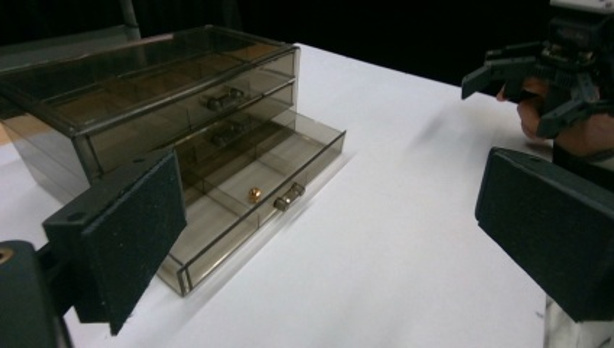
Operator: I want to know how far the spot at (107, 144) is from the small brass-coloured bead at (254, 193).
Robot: 0.128 m
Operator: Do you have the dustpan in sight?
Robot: nope
